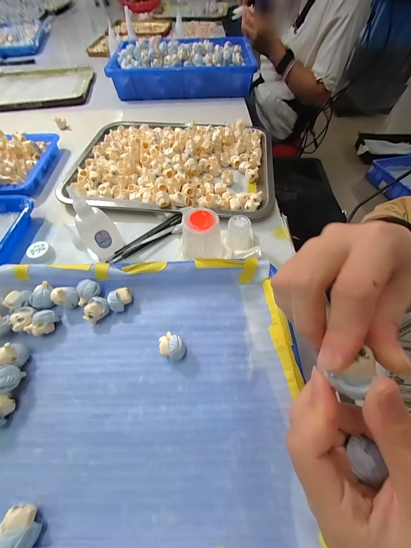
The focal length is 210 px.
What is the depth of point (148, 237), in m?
0.293
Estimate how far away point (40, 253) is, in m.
0.279
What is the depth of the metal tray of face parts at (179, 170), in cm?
36.9
